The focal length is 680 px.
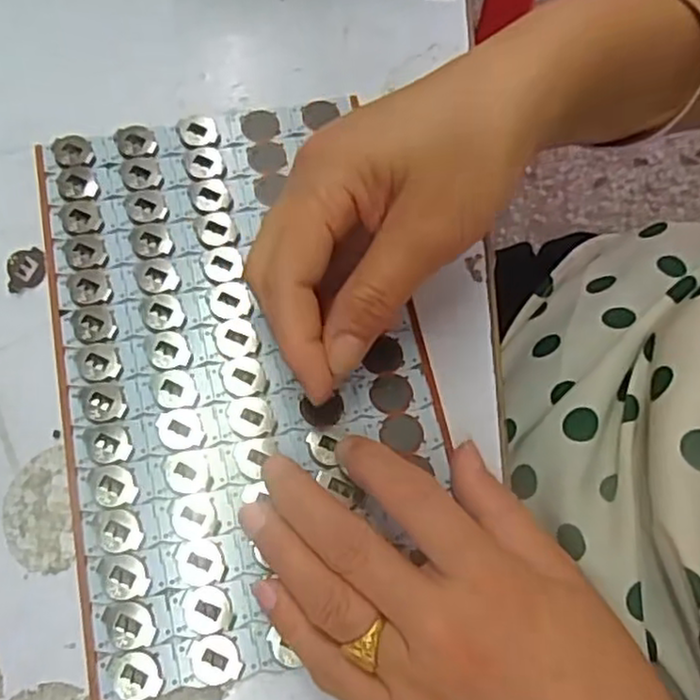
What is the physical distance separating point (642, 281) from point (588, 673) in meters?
0.227

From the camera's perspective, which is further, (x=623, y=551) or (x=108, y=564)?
(x=623, y=551)

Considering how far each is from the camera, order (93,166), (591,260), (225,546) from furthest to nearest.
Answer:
(591,260), (93,166), (225,546)

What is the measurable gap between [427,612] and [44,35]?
0.337 m

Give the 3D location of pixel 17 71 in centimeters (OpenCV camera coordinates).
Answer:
(-16.9, -14.0, 33.8)

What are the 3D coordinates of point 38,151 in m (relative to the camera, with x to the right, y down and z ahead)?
(-0.151, -0.095, 0.320)

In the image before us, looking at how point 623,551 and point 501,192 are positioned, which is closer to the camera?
point 501,192

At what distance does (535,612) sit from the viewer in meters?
0.216

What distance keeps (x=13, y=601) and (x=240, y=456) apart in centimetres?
10.6

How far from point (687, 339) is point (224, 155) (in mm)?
219

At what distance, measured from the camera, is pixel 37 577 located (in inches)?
9.80

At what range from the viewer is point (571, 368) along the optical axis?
0.346 m

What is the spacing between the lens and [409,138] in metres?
0.240

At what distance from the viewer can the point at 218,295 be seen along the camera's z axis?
11.69 inches

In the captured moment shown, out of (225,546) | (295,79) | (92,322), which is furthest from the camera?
(295,79)

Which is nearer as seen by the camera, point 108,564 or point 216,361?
point 108,564

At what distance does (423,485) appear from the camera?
23.3 centimetres

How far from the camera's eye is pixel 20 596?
9.67 inches

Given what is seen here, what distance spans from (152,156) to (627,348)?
0.238 m

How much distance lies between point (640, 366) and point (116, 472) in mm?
235

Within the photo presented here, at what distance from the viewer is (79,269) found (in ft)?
0.968

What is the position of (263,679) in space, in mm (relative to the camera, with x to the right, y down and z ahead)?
(-33, 124, 243)

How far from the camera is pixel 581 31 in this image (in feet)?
0.842
